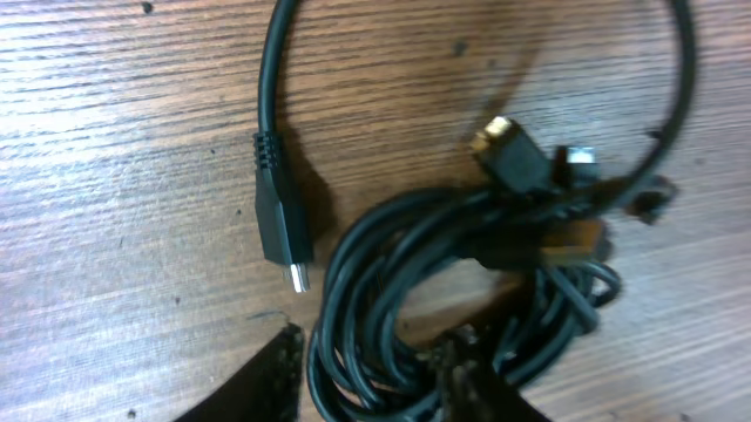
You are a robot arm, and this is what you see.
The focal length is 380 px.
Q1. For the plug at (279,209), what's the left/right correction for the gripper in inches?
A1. About 1.2in to the left, I think.

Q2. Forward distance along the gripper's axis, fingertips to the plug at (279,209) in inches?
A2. 1.5in forward.

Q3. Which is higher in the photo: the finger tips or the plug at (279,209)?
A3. The plug at (279,209) is higher in the photo.

